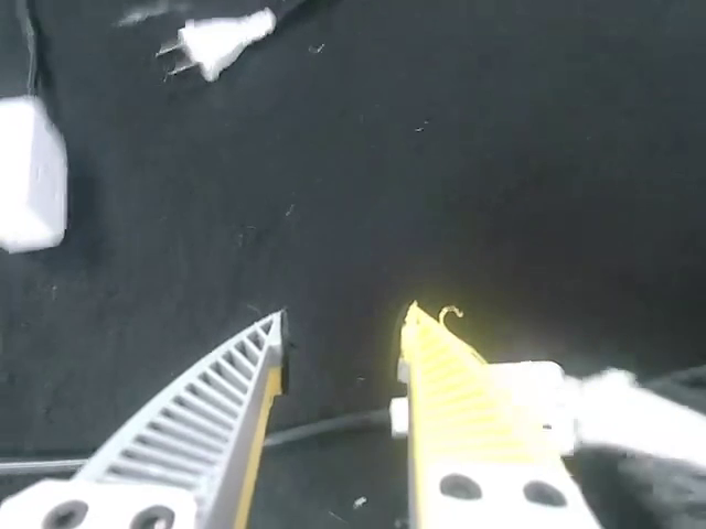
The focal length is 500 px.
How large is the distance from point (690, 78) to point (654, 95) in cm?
2.3

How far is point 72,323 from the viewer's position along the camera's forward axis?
0.187 m

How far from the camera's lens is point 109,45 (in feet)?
0.781

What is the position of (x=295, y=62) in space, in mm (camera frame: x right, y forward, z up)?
(-21, 239, 92)

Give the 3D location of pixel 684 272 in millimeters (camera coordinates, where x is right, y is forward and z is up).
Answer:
(139, 203, -6)

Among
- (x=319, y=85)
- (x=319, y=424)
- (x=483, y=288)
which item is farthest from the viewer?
(x=319, y=85)

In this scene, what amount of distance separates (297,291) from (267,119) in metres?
0.083

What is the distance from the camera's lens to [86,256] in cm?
19.8

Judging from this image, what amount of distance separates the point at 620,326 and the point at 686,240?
0.168 feet

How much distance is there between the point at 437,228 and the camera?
0.208 metres

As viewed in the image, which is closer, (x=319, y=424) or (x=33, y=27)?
(x=319, y=424)

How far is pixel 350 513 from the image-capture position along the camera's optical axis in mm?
168

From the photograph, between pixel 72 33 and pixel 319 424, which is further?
pixel 72 33

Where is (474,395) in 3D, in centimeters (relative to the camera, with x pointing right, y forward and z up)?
(2.3, 8.7, -2.4)

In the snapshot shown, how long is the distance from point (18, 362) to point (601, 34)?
0.296 m

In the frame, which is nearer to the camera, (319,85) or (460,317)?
(460,317)

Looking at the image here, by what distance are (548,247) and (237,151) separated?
0.449ft

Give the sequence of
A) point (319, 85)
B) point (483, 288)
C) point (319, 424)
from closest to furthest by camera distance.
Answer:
point (319, 424) → point (483, 288) → point (319, 85)

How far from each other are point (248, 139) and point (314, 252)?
62 mm

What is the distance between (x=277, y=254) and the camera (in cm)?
20.1

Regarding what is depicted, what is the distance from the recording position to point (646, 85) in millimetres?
239

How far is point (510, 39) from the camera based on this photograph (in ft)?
0.815

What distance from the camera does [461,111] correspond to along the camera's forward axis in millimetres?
231
